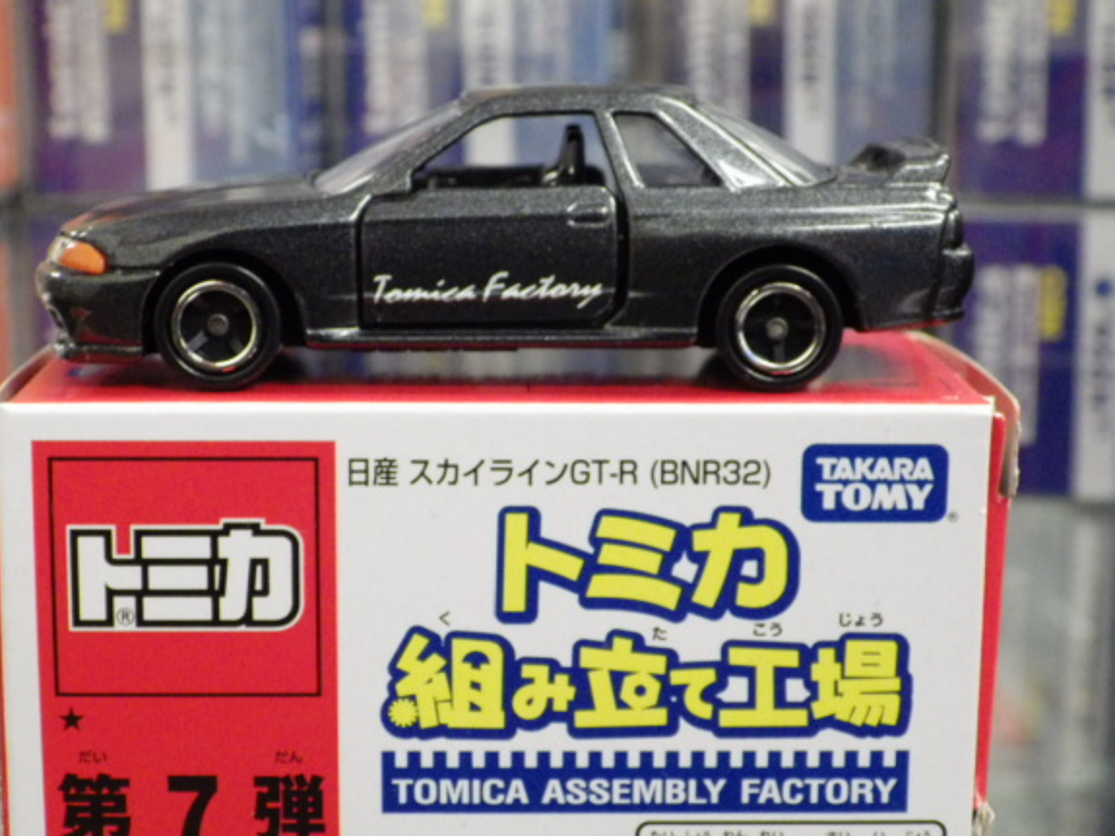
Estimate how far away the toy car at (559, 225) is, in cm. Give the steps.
Edge pixels: (53, 237), (972, 248)
Real size ≈ 7.8 cm
Size in the image = √((972 − 53)² + (248 − 237)²) = 919 px
Focal length ≈ 2550 px
Distance from the camera = focal length × real size / size in the image = 2550 × 7.8 / 919 = 21.6 cm
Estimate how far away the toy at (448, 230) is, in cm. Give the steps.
Edge pixels: (53, 241), (974, 253)
Real size ≈ 7.8 cm
Size in the image = √((974 − 53)² + (253 − 241)²) = 921 px
Distance from the camera = focal length × real size / size in the image = 2550 × 7.8 / 921 = 21.6 cm
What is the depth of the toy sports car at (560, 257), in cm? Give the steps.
Edge pixels: (47, 252), (974, 252)
Real size ≈ 7.9 cm
Size in the image = 974 − 47 = 927 px
Distance from the camera = focal length × real size / size in the image = 2550 × 7.9 / 927 = 21.7 cm
